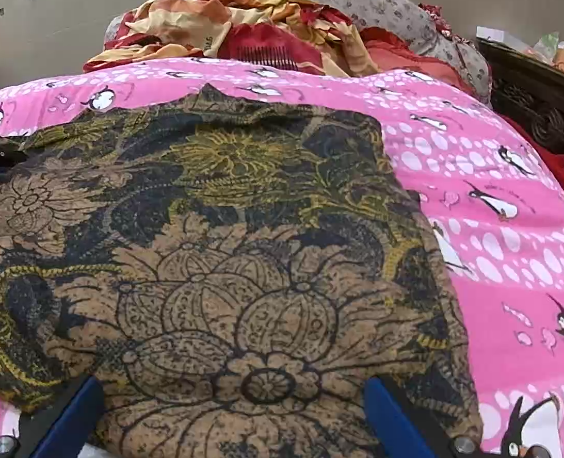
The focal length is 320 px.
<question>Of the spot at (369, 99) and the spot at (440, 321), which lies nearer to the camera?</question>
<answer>spot at (440, 321)</answer>
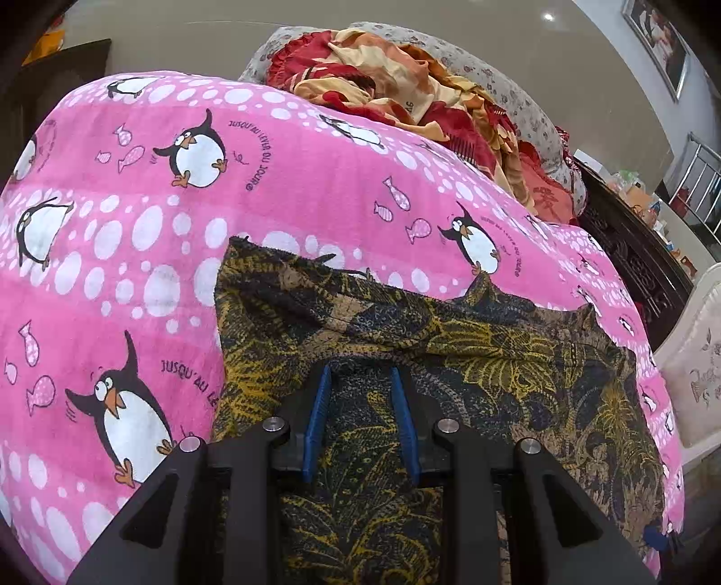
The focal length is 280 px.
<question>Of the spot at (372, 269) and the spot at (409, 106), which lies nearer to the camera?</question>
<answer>spot at (372, 269)</answer>
